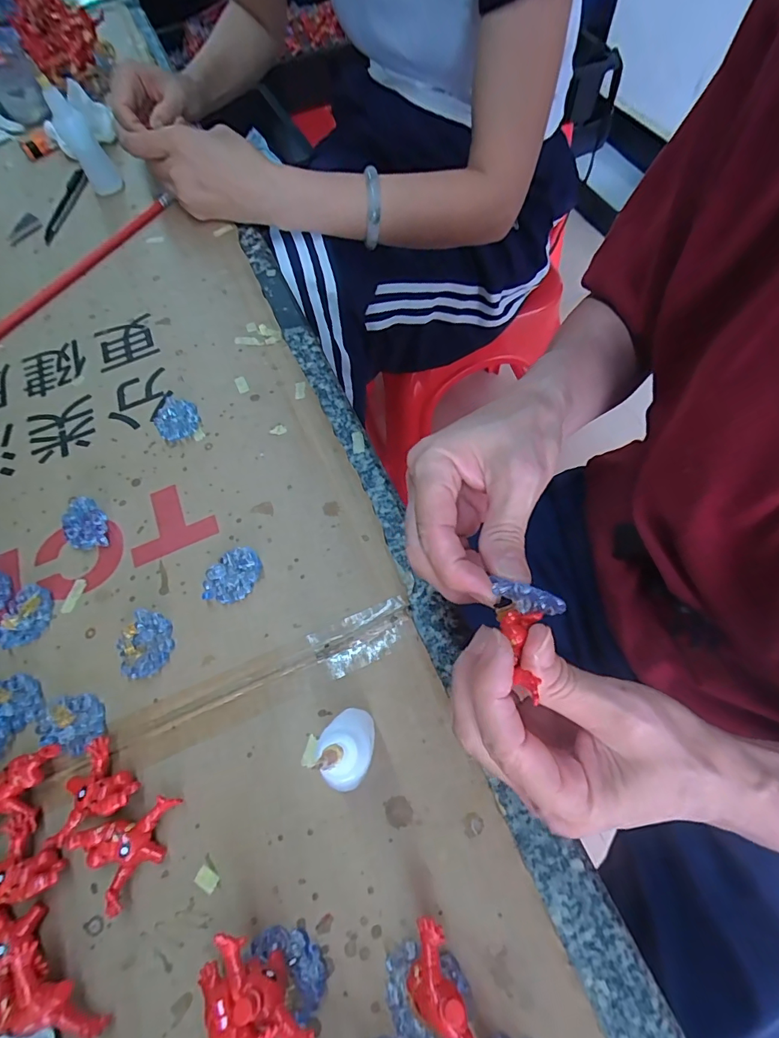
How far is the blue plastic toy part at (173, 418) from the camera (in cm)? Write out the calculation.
Edges: (171, 393), (171, 443)
Actual size ≈ 3.7 cm
Apparent size = 443 − 393 = 50 px
Focal length ≈ 450 px
Distance from the camera = focal length × actual size ÷ apparent size = 450 × 3.7 ÷ 50 = 33.3 cm
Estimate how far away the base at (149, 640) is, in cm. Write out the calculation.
Edges: (144, 609), (144, 679)
Actual size ≈ 4.1 cm
Apparent size = 679 − 609 = 70 px
Distance from the camera = focal length × actual size ÷ apparent size = 450 × 4.1 ÷ 70 = 26.4 cm
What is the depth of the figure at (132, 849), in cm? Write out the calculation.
Edges: (84, 854), (182, 801)
Actual size ≈ 5.4 cm
Apparent size = √((182 − 84)² + (854 − 801)²) = 111 px
Distance from the camera = focal length × actual size ÷ apparent size = 450 × 5.4 ÷ 111 = 21.9 cm
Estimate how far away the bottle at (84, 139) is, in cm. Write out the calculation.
Edges: (67, 79), (113, 195)
Actual size ≈ 12.0 cm
Apparent size = √((113 − 67)² + (195 − 79)²) = 125 px
Distance from the camera = focal length × actual size ÷ apparent size = 450 × 12.0 ÷ 125 = 43.2 cm
